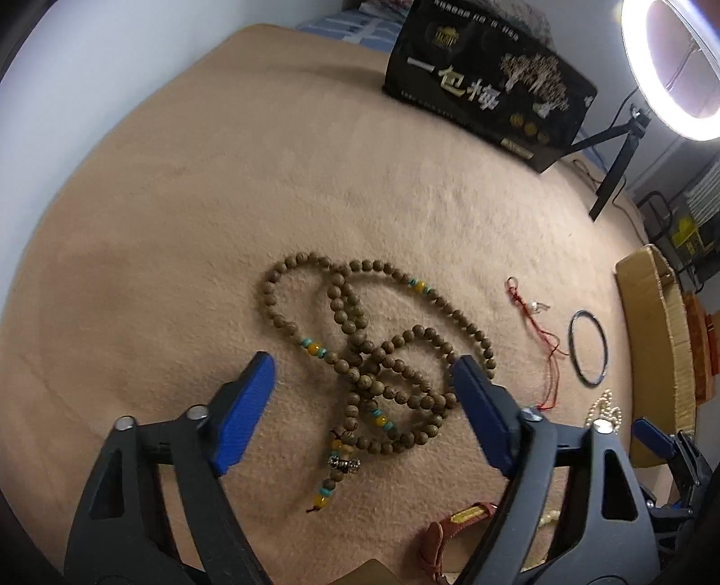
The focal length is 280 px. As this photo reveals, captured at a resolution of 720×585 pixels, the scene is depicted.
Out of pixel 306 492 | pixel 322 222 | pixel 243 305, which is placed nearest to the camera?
pixel 306 492

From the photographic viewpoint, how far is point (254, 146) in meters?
0.177

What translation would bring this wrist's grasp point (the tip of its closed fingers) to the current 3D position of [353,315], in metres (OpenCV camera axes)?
(-0.004, -0.019, 0.010)

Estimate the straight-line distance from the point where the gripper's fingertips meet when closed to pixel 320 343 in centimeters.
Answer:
2.0

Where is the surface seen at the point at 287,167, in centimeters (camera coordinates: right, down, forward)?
(-5.0, -8.0, 17.5)

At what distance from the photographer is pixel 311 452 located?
0.109 metres

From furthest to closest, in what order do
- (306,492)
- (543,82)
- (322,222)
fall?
(543,82) → (322,222) → (306,492)

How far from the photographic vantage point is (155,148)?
156 mm

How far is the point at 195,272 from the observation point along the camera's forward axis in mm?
130

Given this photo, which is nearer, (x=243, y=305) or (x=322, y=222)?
(x=243, y=305)

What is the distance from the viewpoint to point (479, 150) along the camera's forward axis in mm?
254

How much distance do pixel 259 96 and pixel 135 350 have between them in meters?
0.239

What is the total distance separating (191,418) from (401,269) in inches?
5.17

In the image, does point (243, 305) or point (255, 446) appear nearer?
point (255, 446)

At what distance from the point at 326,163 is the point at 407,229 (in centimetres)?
7.6

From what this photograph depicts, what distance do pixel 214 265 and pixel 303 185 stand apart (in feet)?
0.254

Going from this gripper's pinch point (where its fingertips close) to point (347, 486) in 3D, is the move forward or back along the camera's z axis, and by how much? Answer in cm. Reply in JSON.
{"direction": "back", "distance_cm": 2.5}

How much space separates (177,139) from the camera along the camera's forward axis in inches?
6.48

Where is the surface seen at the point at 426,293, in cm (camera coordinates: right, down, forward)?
(3.7, 0.6, 15.6)

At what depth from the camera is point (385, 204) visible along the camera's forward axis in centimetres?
18.0

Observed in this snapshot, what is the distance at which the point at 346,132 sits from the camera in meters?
0.208

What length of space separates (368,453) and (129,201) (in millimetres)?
213

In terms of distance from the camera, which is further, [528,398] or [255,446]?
[528,398]

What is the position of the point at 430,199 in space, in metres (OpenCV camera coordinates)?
(0.052, -0.063, 0.195)

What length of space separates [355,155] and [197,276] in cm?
14.2

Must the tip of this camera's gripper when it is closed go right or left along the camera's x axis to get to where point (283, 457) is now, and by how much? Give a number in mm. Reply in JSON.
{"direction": "left", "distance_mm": 35}

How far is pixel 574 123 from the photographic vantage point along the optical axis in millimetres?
213
